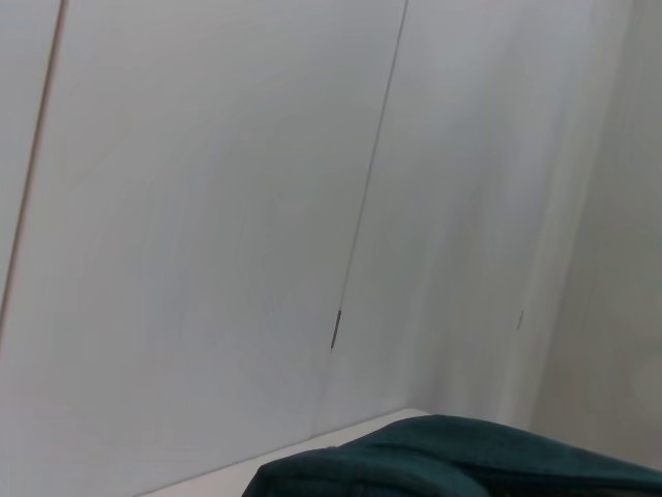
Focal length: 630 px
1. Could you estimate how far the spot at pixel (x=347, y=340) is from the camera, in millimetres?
695 millimetres
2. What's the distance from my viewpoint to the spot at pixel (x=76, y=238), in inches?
15.2 inches
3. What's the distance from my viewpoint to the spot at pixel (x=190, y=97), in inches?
17.3 inches
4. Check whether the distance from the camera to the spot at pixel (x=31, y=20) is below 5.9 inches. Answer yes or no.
no
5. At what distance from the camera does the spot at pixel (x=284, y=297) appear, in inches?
22.8 inches
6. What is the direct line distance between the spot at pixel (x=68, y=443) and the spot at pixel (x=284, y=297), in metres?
0.226 metres
